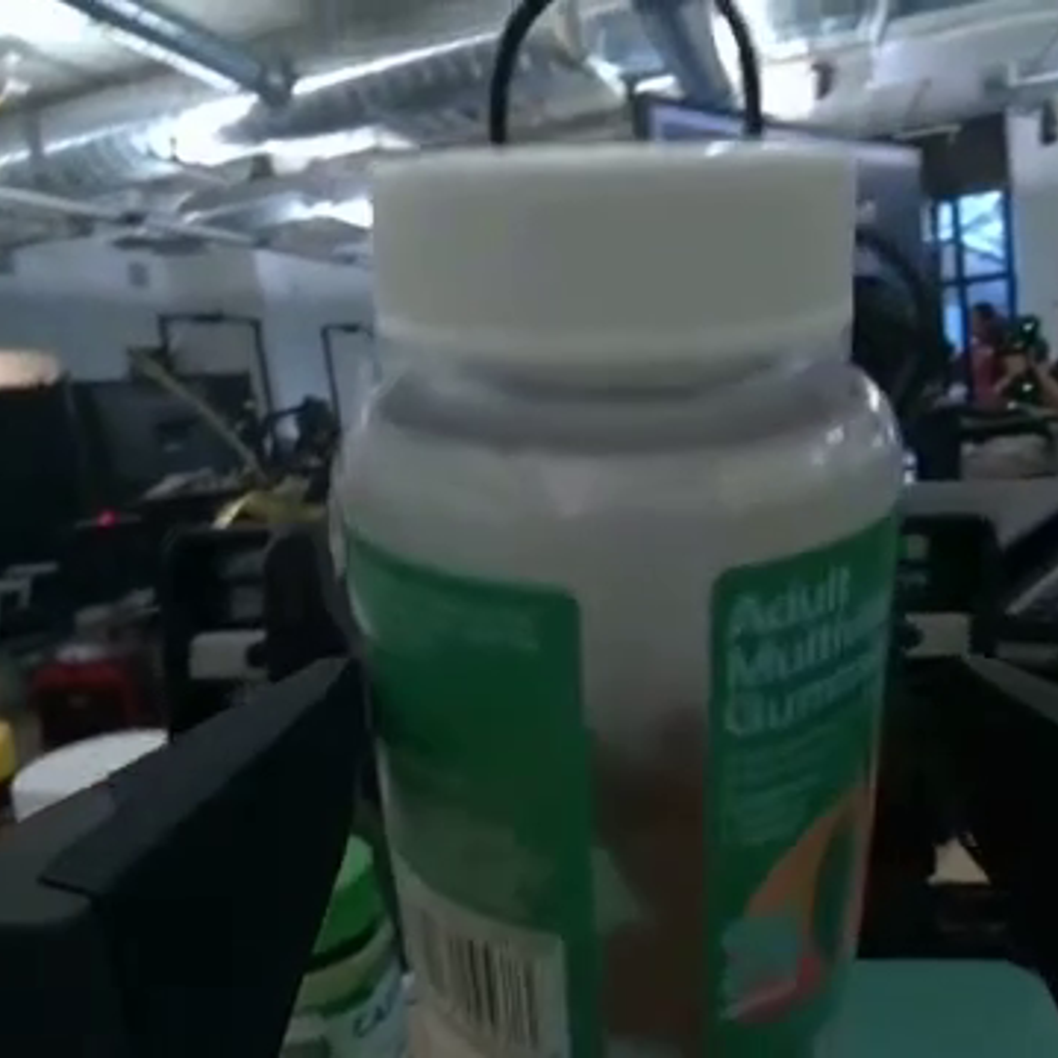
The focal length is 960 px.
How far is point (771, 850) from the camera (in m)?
0.100
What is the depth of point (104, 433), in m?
4.454
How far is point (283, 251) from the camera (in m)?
5.262
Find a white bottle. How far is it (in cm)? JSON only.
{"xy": [615, 489], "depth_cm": 8.6}
